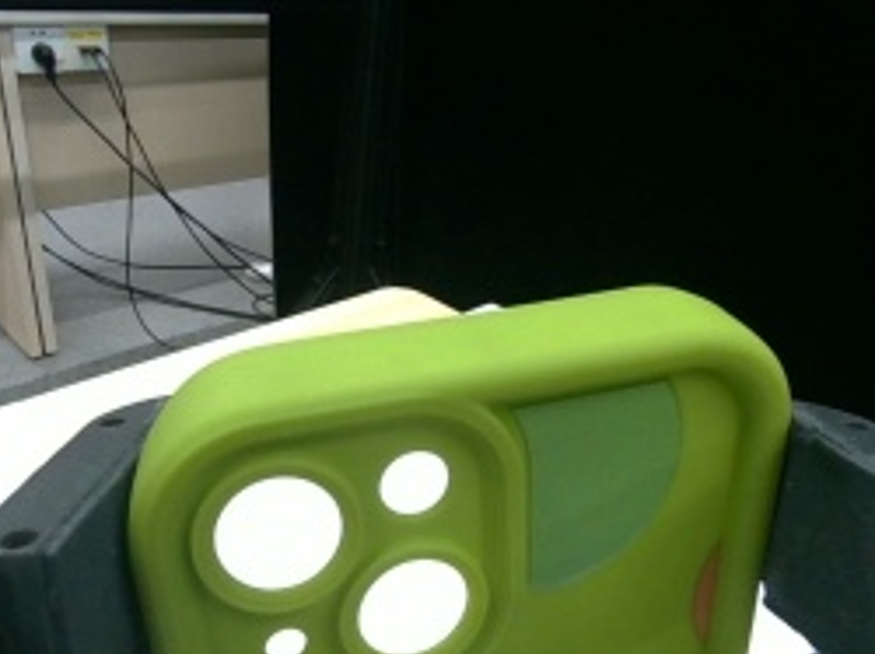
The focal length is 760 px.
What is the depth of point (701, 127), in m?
0.976
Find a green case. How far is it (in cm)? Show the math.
Pixel: (453, 498)
Opposite edges: (131, 547), (761, 547)
Size in the image = 761 - 131 = 630 px
True size ≈ 7.3 cm
Distance = focal length * true size / size in the image = 760 * 7.3 / 630 = 8.8 cm
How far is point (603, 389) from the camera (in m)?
0.080
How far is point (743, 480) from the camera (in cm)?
8.8
